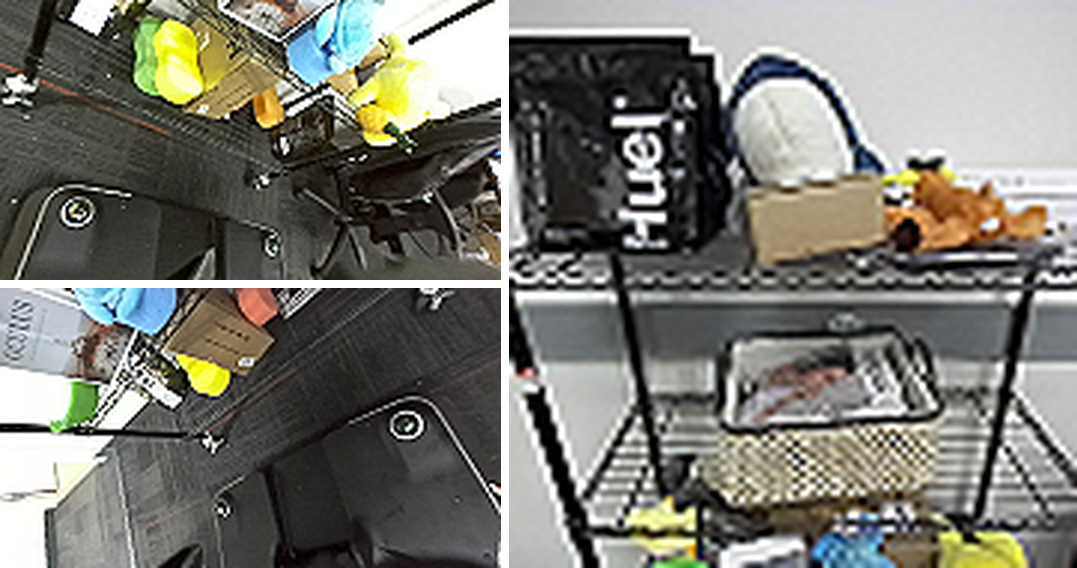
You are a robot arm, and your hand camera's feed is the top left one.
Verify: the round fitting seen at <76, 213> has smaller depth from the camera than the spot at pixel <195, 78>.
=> yes
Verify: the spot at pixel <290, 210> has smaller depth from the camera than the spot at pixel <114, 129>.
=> no
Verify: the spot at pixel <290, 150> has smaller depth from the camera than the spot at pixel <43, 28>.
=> no
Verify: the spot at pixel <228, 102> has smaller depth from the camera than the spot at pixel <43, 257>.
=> no
